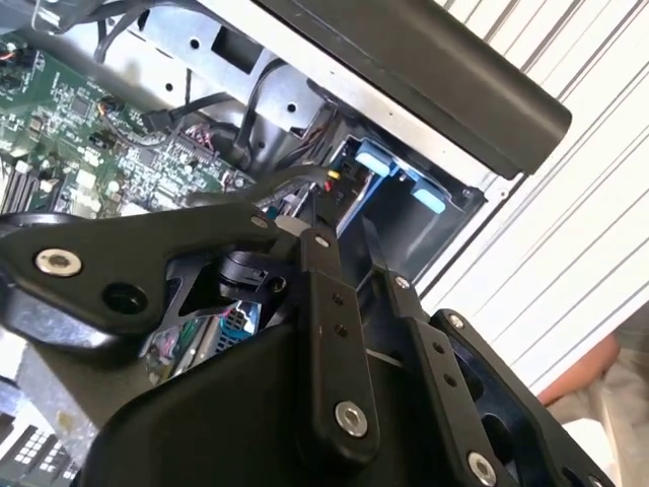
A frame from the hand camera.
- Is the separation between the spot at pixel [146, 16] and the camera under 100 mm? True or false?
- false
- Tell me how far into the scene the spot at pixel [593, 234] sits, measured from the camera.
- 365 mm
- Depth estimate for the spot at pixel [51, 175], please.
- 322 mm
